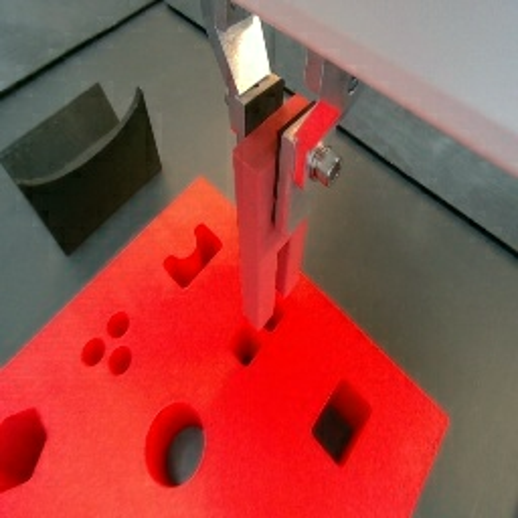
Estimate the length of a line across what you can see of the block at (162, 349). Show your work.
Real size ~ 24.0 cm
Endpoints: (23, 349), (379, 349)
Apparent size = 379 - 23 = 356 px
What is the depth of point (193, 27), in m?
0.466
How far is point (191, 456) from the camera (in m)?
0.226
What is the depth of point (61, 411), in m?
0.195
